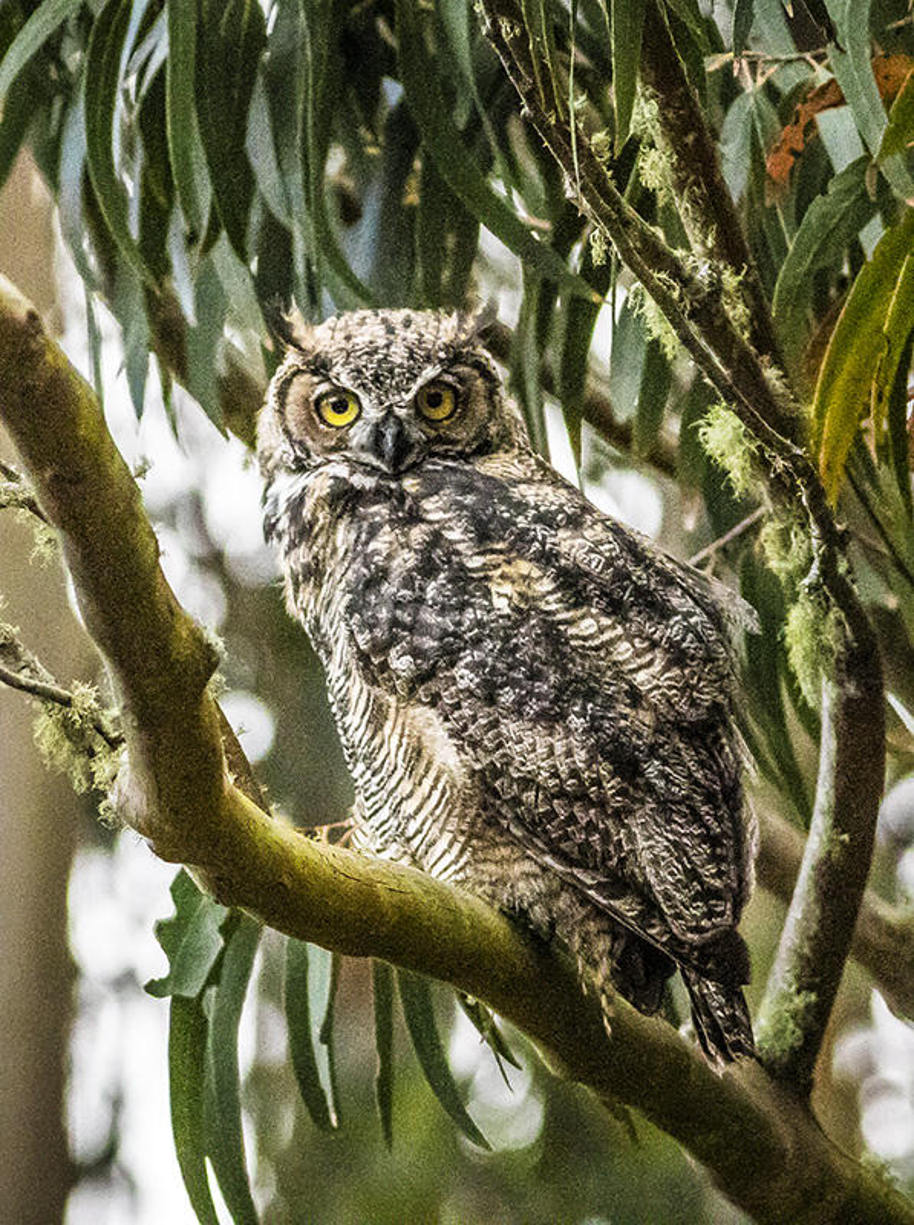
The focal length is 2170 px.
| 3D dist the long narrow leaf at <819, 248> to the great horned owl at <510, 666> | 0.3 metres |
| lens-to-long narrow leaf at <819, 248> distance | 1.3 metres |
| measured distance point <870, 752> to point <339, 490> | 0.4 metres |
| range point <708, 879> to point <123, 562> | 0.5 metres |
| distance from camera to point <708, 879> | 1.3 metres |
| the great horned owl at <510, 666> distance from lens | 1.3 metres |
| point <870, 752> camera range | 1.3 metres |
